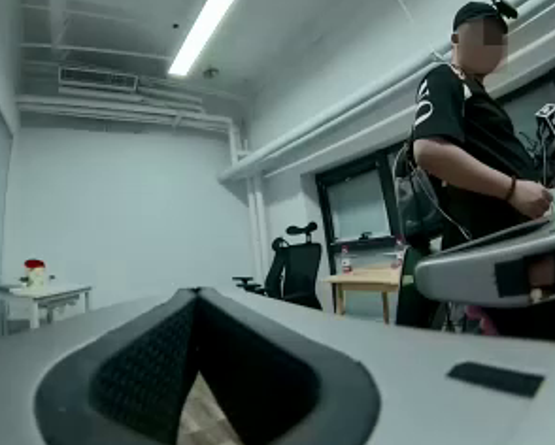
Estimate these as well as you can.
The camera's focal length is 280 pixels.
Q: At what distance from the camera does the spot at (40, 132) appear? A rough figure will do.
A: ~95in
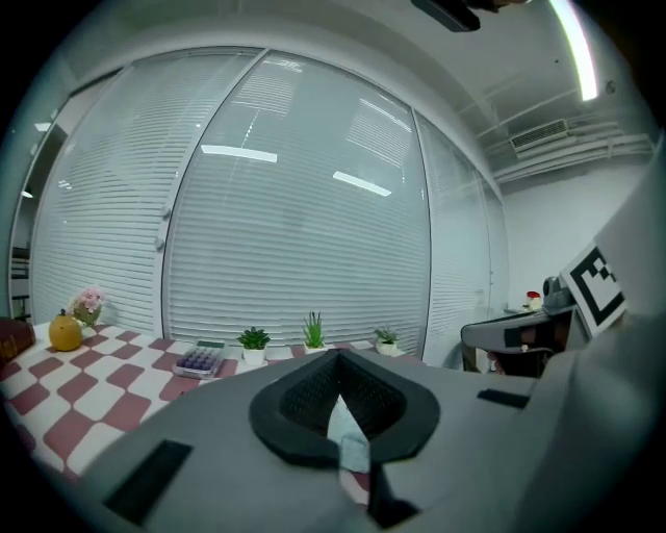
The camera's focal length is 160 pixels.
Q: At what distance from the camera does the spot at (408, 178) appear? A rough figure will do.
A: ~27in
